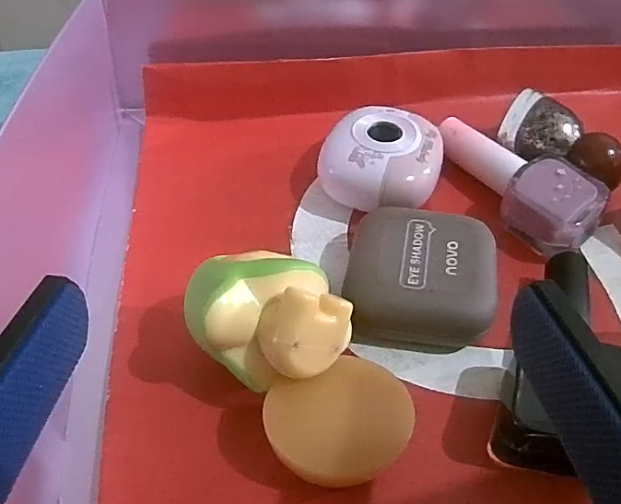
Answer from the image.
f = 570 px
The range from the camera to the spot at <504, 95> is 263 mm.
The range from the camera to the spot at <248, 452> is 150 mm.
The range from the camera to the spot at <262, 117> is 252 mm.
